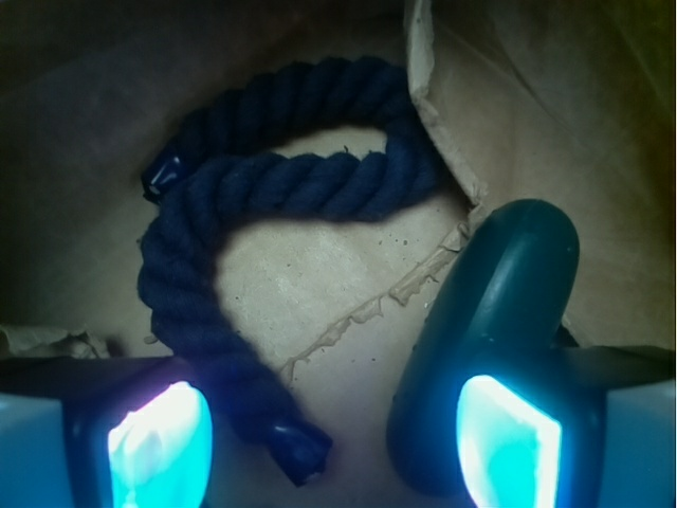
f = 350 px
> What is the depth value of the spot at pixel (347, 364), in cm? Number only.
9.4
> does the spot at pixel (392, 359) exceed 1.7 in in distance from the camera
yep
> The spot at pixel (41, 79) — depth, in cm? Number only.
7.7
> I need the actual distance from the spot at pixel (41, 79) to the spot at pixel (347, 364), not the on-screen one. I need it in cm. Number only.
10.6
